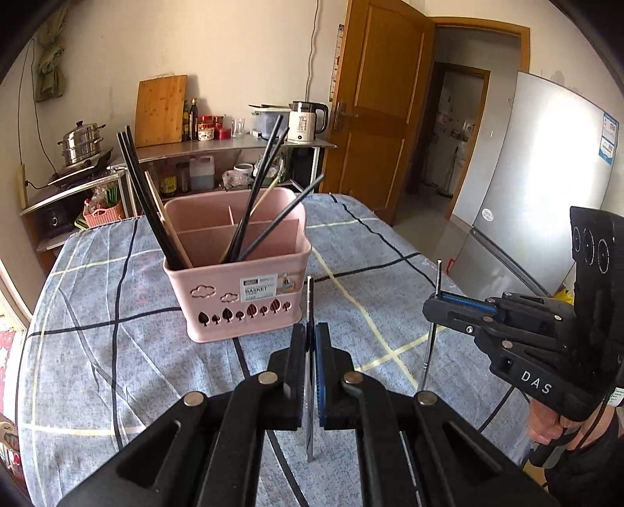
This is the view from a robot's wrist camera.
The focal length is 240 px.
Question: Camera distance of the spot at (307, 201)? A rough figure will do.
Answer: 0.58 m.

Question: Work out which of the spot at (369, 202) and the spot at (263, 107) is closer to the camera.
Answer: The spot at (263, 107).

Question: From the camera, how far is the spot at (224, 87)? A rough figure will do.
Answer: 1.10 m.

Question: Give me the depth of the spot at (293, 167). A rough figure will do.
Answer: 1.55 m.

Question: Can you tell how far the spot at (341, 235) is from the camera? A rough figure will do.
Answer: 0.47 m.

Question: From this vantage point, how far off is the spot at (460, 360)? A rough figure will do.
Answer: 0.27 m.

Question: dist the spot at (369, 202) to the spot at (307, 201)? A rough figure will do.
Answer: 1.33 m.

